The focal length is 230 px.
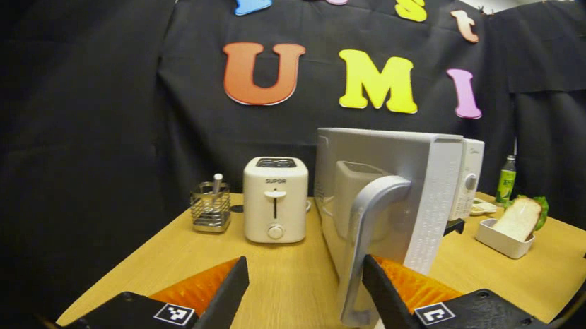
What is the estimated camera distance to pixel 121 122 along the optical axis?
556 mm

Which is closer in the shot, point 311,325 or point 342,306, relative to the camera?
point 342,306

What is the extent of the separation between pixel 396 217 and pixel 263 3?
3.401ft

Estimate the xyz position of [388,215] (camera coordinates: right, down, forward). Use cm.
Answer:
(6.8, 4.2, 14.7)

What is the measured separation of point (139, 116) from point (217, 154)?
1.070ft

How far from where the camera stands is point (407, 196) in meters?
0.130

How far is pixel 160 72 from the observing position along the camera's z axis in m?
0.680

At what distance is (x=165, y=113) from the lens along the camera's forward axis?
0.719 meters

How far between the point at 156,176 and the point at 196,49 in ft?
1.823

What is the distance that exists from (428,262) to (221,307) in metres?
0.138

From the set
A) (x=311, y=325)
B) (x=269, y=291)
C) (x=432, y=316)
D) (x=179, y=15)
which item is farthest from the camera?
(x=179, y=15)

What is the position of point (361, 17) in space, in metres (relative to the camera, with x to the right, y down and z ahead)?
(0.288, -0.753, 0.775)

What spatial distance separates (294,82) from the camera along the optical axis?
782mm

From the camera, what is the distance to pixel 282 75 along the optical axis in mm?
773

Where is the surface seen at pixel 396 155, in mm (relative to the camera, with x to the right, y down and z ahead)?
(73, -7, 149)

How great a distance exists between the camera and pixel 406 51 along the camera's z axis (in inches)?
31.51

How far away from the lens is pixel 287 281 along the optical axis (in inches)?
11.43

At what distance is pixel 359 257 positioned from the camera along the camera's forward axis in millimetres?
138

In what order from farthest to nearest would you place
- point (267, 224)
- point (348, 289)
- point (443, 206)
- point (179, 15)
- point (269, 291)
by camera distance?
1. point (179, 15)
2. point (267, 224)
3. point (269, 291)
4. point (348, 289)
5. point (443, 206)

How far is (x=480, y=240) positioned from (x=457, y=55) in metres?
1.007

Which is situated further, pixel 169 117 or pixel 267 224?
pixel 169 117

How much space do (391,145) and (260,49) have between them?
0.789 meters
